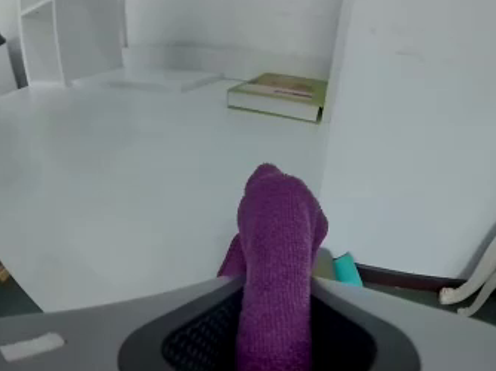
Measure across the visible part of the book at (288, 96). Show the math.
True size: about 15.4 cm
Endpoints: (234, 87), (323, 102)
Size in the image = sqrt((323 - 234)^2 + (102 - 87)^2) = 90 px
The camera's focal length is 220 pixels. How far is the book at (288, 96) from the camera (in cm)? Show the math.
Distance = focal length * true size / size in the image = 220 * 15.4 / 90 = 37.6 cm
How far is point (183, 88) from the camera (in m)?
0.44
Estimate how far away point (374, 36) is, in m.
0.48
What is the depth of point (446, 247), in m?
0.74
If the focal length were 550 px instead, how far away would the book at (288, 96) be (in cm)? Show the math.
Distance = focal length * true size / size in the image = 550 * 15.4 / 90 = 94.1 cm
